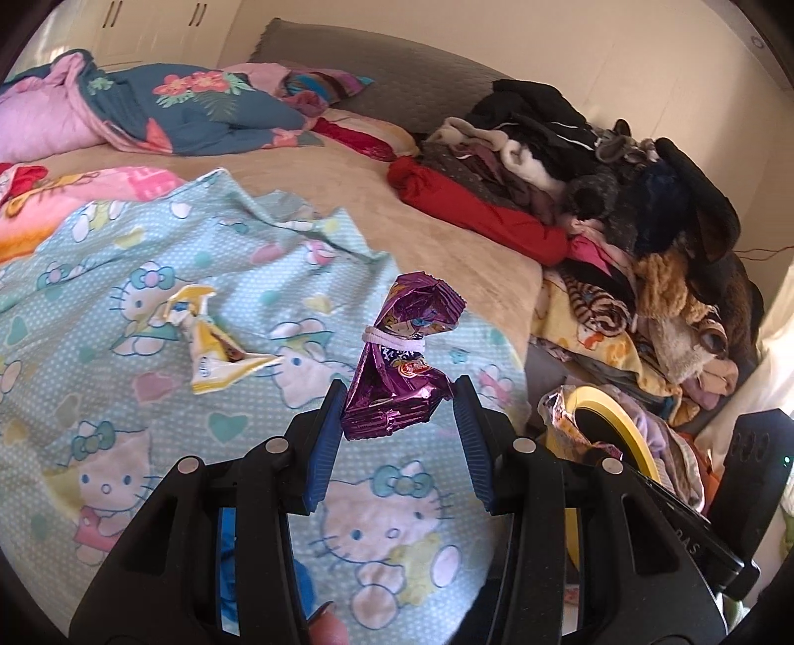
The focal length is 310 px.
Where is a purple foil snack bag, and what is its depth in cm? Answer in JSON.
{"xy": [395, 390], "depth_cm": 11.9}
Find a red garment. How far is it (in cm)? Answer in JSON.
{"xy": [423, 189], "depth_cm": 70.1}
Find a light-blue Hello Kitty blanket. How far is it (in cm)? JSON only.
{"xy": [431, 547], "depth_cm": 16.7}
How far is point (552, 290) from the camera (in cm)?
80.6
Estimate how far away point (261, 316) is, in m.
0.27
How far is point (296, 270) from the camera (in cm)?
32.3
